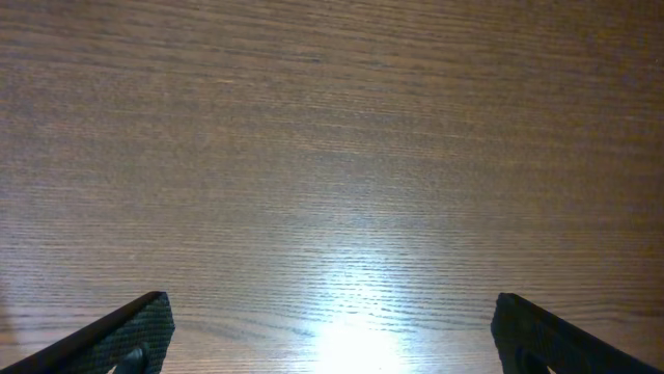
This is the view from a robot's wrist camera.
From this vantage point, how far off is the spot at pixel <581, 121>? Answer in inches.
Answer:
8.7 inches
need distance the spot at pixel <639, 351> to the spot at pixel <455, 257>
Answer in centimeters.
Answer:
22.0 centimeters
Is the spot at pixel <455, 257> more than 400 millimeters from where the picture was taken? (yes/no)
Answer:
no
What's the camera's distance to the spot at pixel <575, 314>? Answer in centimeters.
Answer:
27.4 centimeters
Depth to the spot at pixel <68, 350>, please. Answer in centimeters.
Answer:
6.1 centimeters
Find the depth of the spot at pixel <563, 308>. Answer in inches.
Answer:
10.6 inches
